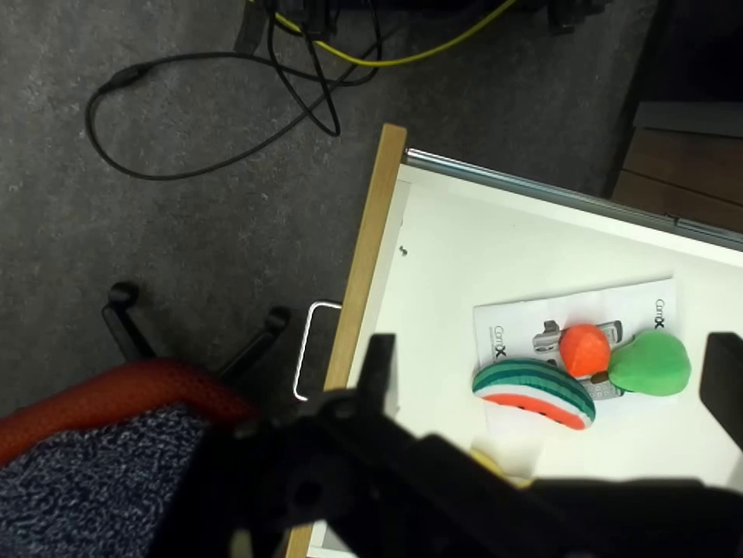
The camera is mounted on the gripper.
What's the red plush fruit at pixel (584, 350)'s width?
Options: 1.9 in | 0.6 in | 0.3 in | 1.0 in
1.9 in
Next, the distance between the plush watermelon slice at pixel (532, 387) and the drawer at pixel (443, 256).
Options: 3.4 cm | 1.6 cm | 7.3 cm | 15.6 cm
15.6 cm
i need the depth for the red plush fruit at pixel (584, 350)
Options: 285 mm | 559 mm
559 mm
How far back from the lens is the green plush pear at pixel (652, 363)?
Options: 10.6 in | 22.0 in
22.0 in
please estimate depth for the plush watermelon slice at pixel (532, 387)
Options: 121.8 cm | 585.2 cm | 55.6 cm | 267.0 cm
55.6 cm
